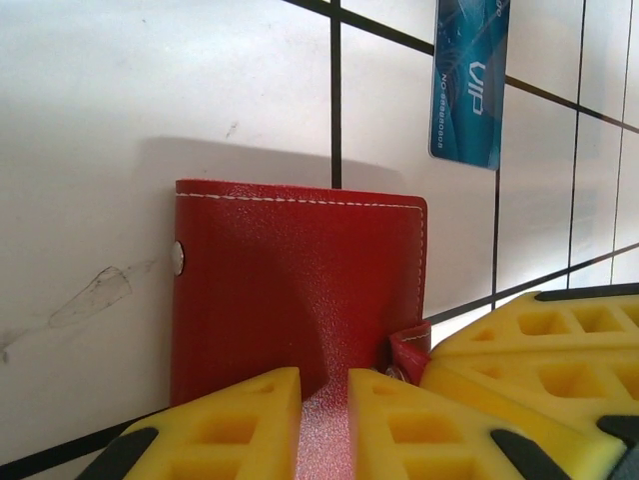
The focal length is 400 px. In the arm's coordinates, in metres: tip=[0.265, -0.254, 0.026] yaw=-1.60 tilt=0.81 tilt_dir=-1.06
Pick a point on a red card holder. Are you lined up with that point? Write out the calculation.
Red card holder: at (300, 281)
Spot straight below the gripper: (315, 382)
Error right in the image ≈ -0.006 m
Error up in the image ≈ 0.026 m
Image right, in the arm's axes = (cos(yaw), sin(yaw)) = (cos(-1.60), sin(-1.60)) = (-0.029, -1.000)
Image up, in the arm's axes = (-sin(yaw), cos(yaw)) = (1.000, -0.029)
Move = error right × image right + error up × image up = -0.006 × (-0.029, -1.000) + 0.026 × (1.000, -0.029) = (0.026, 0.005) m
Target = tip + move = (0.265, -0.254) + (0.026, 0.005) = (0.291, -0.249) m
Distance to move = √(0.026² + 0.005²) = 0.026 m
Lined up (within 0.02 m)? 0.026 ≥ 0.02, so no
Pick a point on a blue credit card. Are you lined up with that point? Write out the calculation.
Blue credit card: at (469, 80)
Spot straight below the gripper: (315, 382)
Error right in the image ≈ 0.091 m
Error up in the image ≈ 0.094 m
Image right, in the arm's axes = (cos(yaw), sin(yaw)) = (cos(-1.60), sin(-1.60)) = (-0.029, -1.000)
Image up, in the arm's axes = (-sin(yaw), cos(yaw)) = (1.000, -0.029)
Move = error right × image right + error up × image up = 0.091 × (-0.029, -1.000) + 0.094 × (1.000, -0.029) = (0.091, -0.094) m
Target = tip + move = (0.265, -0.254) + (0.091, -0.094) = (0.356, -0.348) m
Distance to move = √(0.091² + (-0.094)²) = 0.131 m
Lined up (within 0.02 m)? 0.131 ≥ 0.02, so no
